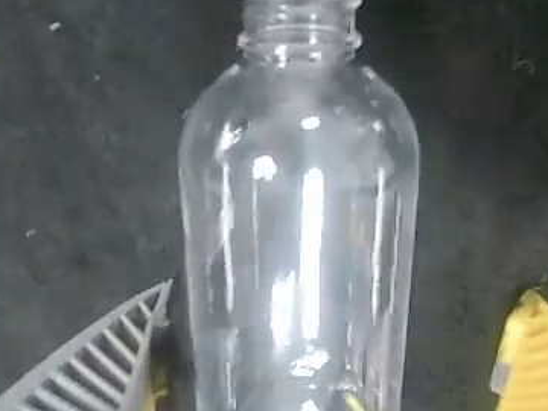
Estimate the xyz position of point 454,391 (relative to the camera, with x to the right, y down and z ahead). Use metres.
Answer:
(0.044, 0.045, 0.166)

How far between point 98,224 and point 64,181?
1.3 cm

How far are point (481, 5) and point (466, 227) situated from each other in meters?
0.047

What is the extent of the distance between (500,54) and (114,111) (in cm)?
8.3

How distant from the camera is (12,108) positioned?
15.7 centimetres

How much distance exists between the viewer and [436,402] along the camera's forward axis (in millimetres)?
168

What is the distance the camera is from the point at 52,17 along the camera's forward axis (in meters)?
0.148

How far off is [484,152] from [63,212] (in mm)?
97

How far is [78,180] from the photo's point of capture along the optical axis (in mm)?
161

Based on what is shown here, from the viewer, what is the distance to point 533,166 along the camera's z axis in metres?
0.144

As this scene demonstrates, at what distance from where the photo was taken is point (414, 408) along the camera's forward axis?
6.70 inches

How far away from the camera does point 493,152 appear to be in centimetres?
14.4

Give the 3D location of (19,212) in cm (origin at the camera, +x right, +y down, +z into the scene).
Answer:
(-6.2, 0.2, 16.6)

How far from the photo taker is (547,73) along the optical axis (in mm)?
136
